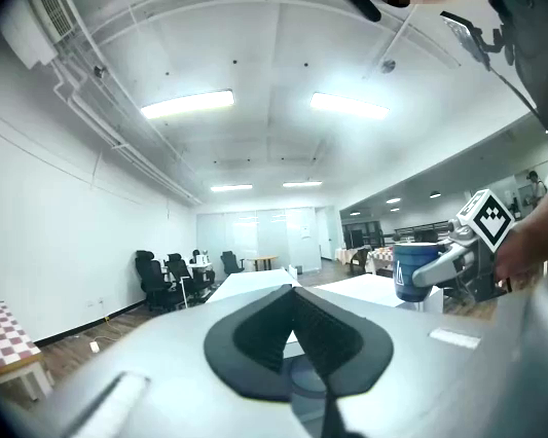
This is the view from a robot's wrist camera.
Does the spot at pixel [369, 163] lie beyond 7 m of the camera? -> No.
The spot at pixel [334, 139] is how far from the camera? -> 3.89 m.
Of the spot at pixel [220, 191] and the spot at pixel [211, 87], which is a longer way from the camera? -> The spot at pixel [220, 191].
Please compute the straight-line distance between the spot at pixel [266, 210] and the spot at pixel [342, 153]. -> 3.45 m.
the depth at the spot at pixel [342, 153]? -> 4.62 m.
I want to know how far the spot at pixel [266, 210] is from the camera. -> 5.98 m.
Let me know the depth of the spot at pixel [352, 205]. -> 5.31 m.
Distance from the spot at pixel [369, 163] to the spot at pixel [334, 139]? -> 1.30 m.
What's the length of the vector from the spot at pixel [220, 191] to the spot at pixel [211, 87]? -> 4.15 m.
